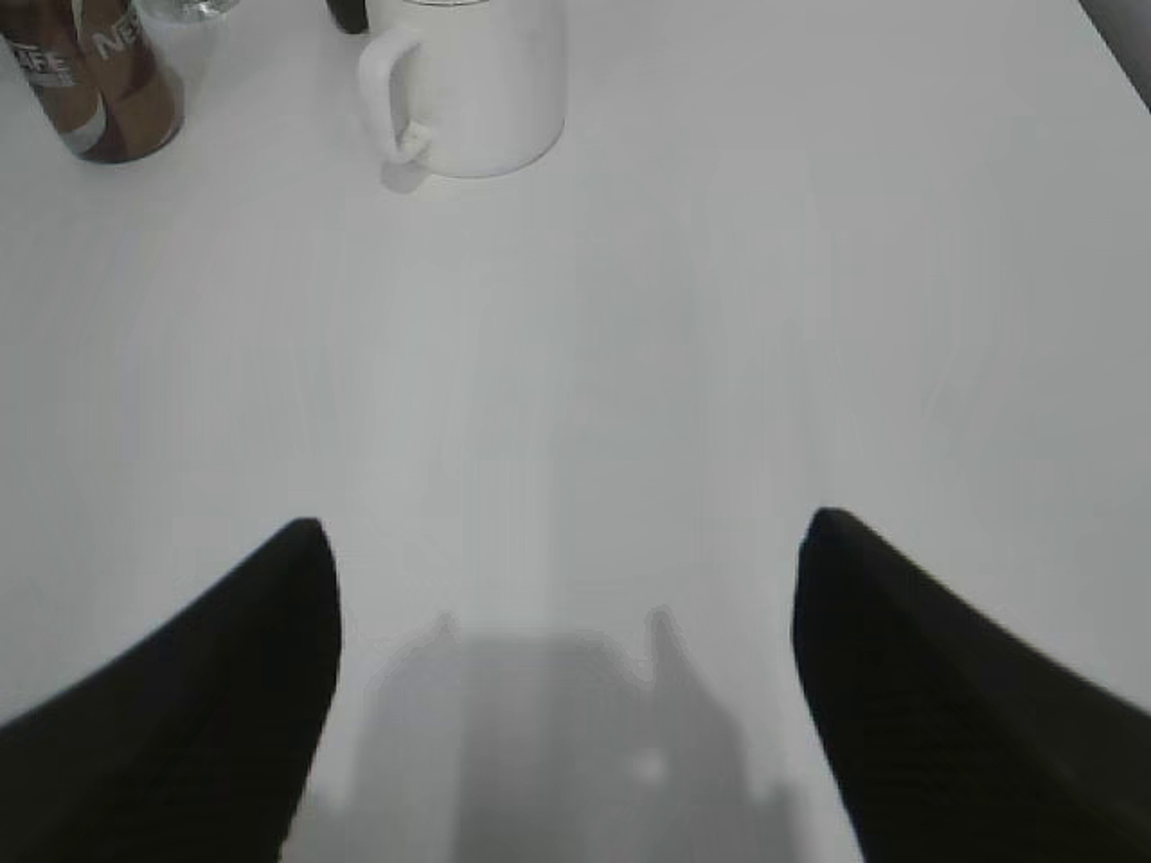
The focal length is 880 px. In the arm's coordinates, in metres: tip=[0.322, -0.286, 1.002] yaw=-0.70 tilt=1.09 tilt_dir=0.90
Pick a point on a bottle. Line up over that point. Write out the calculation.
Bottle: at (98, 76)
Going straight down, the gripper lands at: (593, 851)
Gap right in the image ≈ -0.206 m
Gap up in the image ≈ 0.302 m
Image right, in the arm's axes = (cos(yaw), sin(yaw)) = (cos(-0.70), sin(-0.70)) = (0.765, -0.644)
Image up, in the arm's axes = (-sin(yaw), cos(yaw)) = (0.644, 0.765)
Move = gap right × image right + gap up × image up = -0.206 × (0.765, -0.644) + 0.302 × (0.644, 0.765) = (0.037, 0.364) m
New position = tip + move = (0.322, -0.286) + (0.037, 0.364) = (0.359, 0.078) m
Length of the move = √(0.037² + 0.364²) = 0.366 m
Lined up before moving (within 0.02 m)? 0.366 ≥ 0.02, so no
